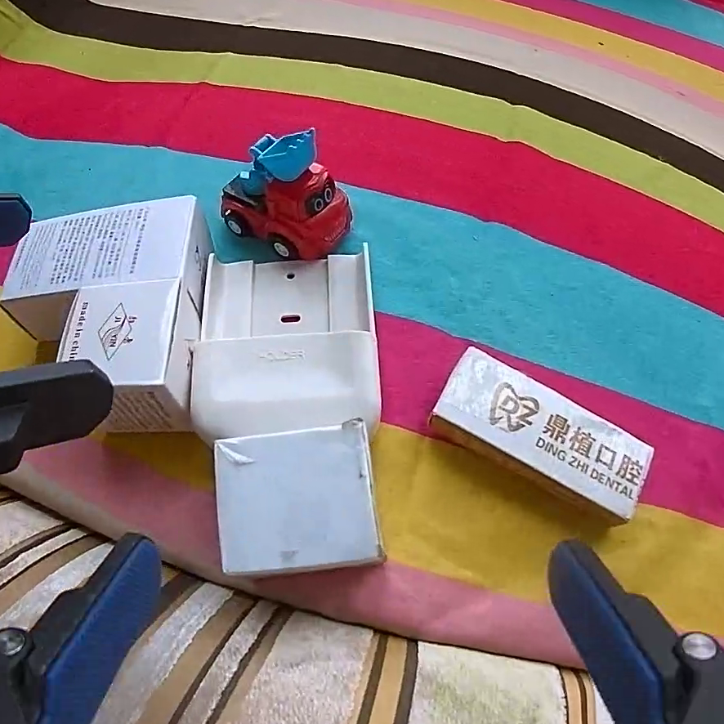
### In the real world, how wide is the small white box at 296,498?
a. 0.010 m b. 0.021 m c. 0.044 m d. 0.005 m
c.

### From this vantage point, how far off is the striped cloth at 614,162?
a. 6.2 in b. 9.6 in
b.

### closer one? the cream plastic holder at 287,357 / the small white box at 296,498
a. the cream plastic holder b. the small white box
b.

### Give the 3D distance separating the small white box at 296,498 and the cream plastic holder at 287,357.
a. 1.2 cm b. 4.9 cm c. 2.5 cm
b.

